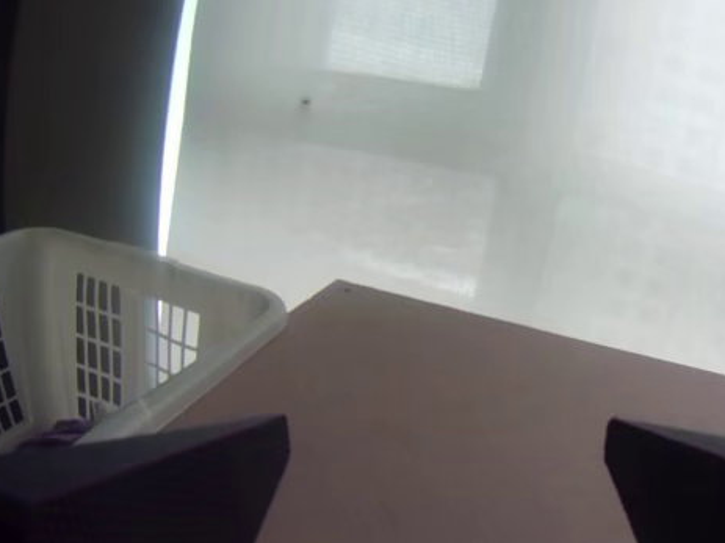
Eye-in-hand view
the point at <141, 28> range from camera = 0.81 m.
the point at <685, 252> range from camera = 0.58 m.
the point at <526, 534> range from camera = 0.26 m.
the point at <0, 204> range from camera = 1.08 m.
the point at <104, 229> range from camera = 0.94 m.
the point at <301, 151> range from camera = 0.74 m.
